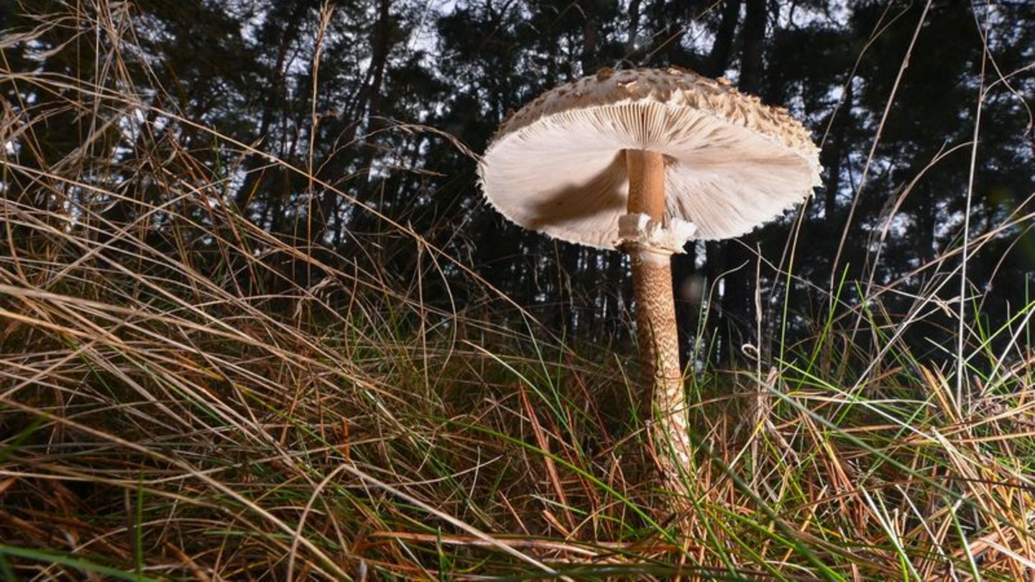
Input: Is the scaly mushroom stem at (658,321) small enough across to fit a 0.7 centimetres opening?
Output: no
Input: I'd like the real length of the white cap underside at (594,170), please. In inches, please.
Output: 7.0
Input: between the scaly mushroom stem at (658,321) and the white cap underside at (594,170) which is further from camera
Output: white cap underside
